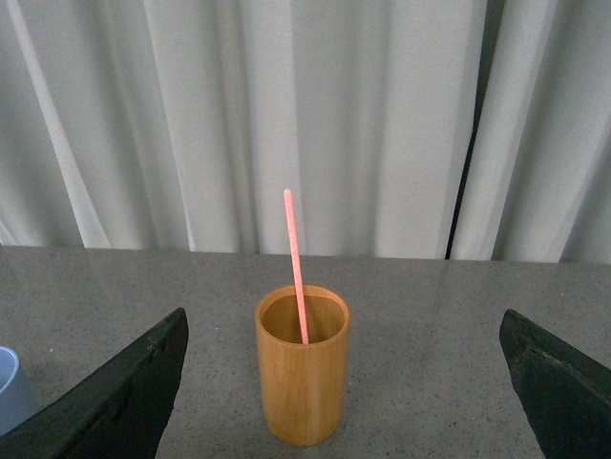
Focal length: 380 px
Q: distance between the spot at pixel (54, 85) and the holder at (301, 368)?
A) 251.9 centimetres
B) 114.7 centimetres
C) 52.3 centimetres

C)

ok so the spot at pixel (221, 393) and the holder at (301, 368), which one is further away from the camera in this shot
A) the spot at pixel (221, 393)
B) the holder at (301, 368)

A)

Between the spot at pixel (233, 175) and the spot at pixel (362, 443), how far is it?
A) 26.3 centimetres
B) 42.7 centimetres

B)

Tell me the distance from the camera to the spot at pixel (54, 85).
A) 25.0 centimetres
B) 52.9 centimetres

B)

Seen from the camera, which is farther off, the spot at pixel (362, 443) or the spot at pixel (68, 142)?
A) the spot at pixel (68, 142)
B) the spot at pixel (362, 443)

A)

